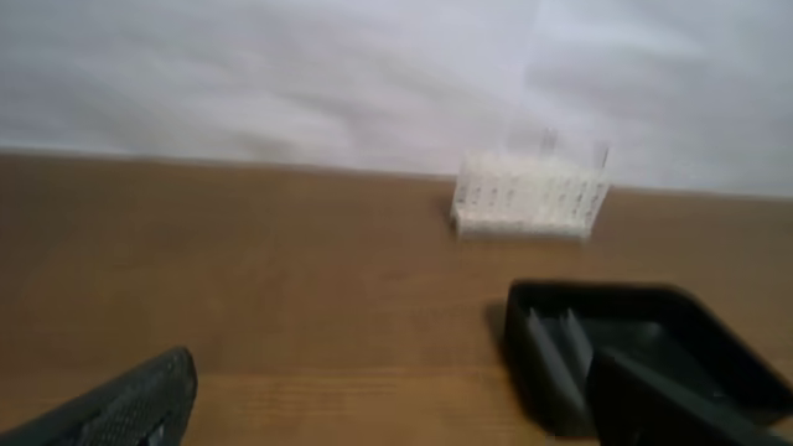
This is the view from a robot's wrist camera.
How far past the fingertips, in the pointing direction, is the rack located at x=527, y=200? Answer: around 38.0 centimetres
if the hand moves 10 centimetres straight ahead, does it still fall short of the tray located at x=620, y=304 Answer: yes
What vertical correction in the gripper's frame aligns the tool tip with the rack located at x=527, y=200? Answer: 11.4 centimetres down
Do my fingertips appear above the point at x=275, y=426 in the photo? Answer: yes
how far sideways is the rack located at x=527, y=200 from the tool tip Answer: 15.6 centimetres to the right
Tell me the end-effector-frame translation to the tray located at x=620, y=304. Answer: 21.1 centimetres to the right, then 15.9 centimetres down, then 23.8 centimetres forward
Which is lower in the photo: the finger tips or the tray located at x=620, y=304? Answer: the finger tips
